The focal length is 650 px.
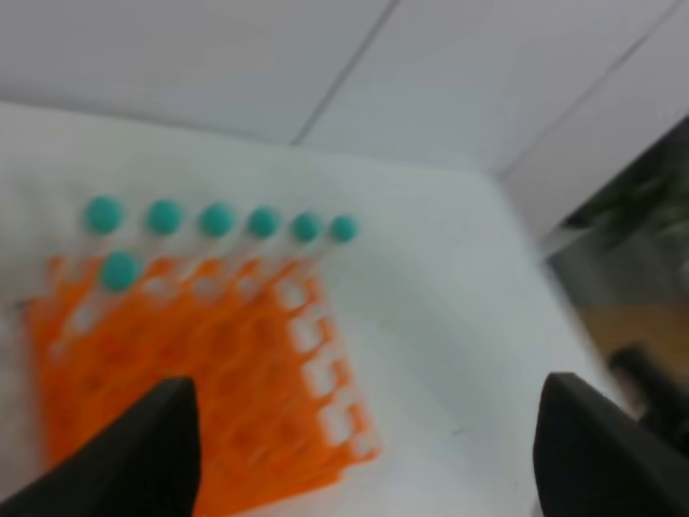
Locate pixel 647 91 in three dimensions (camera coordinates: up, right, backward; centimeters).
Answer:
(21.0, 36.4, -80.7)

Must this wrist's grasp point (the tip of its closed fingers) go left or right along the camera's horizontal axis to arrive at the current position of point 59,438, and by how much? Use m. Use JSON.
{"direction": "left", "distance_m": 0.149}

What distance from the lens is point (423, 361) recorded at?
589mm

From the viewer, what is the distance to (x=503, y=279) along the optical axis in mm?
735

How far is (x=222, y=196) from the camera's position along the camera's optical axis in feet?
1.86

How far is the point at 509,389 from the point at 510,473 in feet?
0.29

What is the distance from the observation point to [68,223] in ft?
1.44

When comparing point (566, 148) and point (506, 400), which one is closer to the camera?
point (506, 400)

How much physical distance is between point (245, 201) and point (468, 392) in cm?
26.6

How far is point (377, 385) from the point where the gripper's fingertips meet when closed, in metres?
0.42

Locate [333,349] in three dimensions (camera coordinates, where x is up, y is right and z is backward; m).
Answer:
(-0.069, -0.014, -0.520)

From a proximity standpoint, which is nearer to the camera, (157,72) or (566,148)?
(157,72)

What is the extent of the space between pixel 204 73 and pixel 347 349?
25.6 cm

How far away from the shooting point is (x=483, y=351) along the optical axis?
2.109 feet

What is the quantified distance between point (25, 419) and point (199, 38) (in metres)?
0.31

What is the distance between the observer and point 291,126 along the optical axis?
0.64 meters

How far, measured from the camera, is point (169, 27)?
493 millimetres

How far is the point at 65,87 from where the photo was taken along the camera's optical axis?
49.7cm

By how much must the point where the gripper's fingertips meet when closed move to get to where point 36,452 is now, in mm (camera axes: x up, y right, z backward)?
(-66, -161, -208)

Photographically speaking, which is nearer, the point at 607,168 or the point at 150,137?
the point at 150,137

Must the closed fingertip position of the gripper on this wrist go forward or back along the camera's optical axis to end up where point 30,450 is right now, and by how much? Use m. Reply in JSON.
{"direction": "forward", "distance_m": 0.207}

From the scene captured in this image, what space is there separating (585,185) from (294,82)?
0.56 metres

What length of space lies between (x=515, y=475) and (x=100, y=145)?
43.5 centimetres

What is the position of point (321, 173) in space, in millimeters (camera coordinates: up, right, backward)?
(90, -29, -666)

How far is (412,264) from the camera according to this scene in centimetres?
66.5
